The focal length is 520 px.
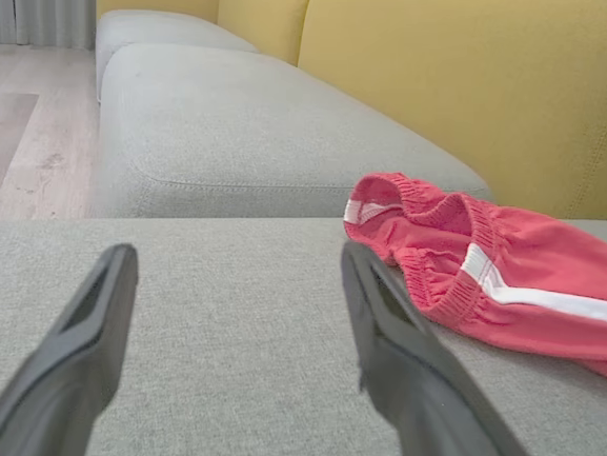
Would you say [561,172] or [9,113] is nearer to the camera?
[561,172]

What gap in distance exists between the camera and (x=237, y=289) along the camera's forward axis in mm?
325

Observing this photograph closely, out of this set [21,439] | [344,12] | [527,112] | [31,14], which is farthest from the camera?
[31,14]

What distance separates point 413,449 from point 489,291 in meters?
0.253

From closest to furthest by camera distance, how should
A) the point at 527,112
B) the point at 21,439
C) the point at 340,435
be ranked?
1. the point at 21,439
2. the point at 340,435
3. the point at 527,112

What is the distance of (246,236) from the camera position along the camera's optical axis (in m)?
0.411

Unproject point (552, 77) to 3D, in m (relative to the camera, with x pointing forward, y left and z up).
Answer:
(0.788, -0.360, 0.220)

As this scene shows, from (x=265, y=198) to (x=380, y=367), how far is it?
562 millimetres

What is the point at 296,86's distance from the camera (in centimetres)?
110.5

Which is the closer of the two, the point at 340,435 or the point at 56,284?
the point at 340,435

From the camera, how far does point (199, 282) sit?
325 mm

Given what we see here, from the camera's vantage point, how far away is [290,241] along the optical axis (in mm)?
412

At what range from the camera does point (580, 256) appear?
351 mm

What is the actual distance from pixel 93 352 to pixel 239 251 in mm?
307

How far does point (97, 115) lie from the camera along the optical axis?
6.394ft

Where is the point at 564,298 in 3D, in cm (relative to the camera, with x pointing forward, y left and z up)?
(30.2, -14.2, -3.9)

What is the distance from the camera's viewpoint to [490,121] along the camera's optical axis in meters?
0.891

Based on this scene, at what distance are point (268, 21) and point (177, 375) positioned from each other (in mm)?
1820

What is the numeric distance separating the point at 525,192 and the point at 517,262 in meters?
0.540

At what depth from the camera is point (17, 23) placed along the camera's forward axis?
306.9 centimetres

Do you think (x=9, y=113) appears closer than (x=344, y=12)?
No

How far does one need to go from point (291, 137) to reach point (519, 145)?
360 millimetres

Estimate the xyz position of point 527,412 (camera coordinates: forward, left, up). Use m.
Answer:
(0.272, -0.111, -0.092)
